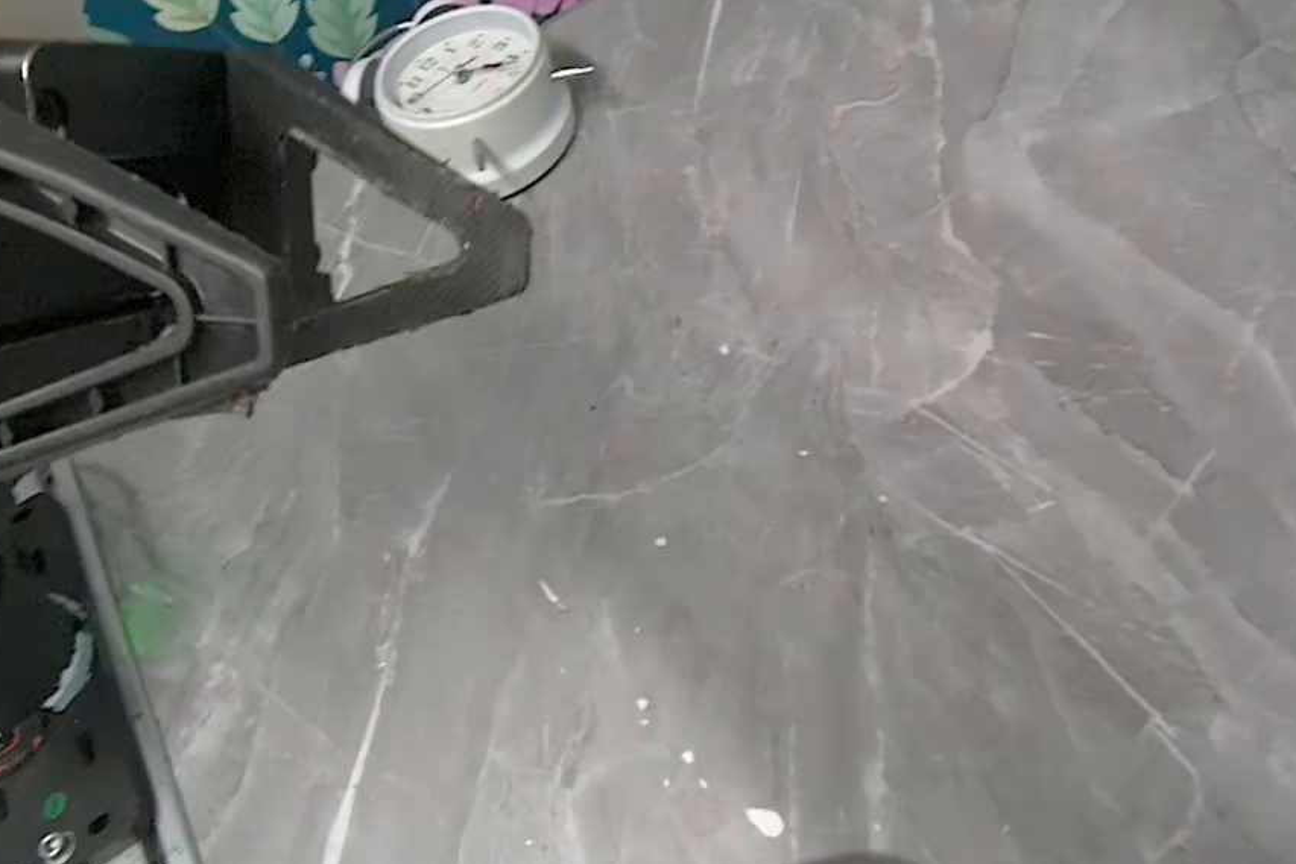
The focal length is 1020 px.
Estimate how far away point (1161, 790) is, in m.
0.342
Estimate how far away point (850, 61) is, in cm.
59.3
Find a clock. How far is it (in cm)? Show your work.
Position in the image: (473, 94)
Edge pixels: (402, 34), (567, 144)
Size in pixels = sqrt((567 - 402)**2 + (144 - 34)**2) = 198 px
Physical size ~ 12.0 cm
Depth = focal length * physical size / size in pixels = 1020 * 12.0 / 198 = 61.8 cm
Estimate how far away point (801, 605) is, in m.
0.408
